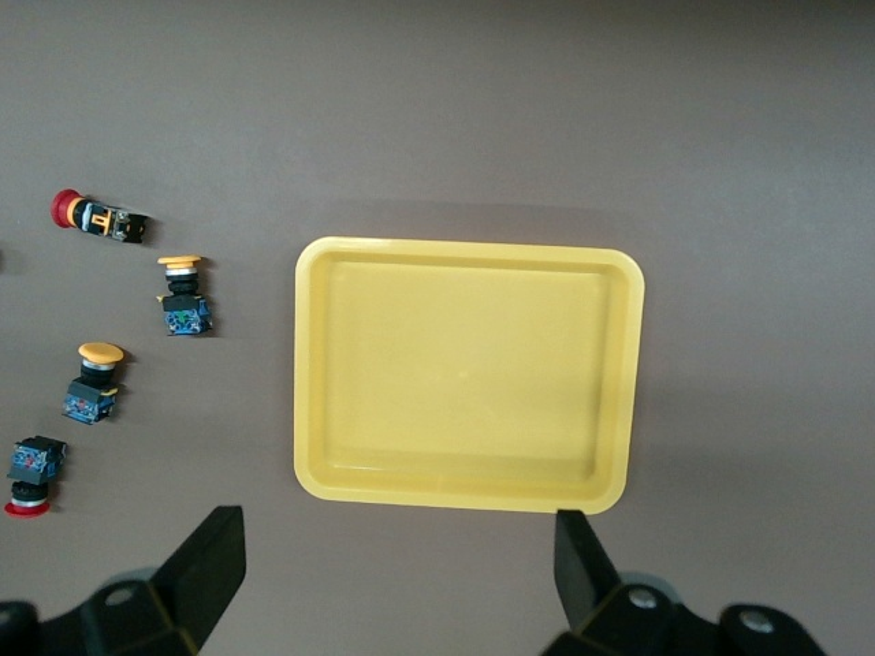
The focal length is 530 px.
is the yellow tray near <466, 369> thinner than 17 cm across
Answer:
no
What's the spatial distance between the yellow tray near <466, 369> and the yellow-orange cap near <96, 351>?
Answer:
It's about 37.7 cm.
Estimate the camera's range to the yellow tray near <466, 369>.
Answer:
Looks like 54.4 cm.
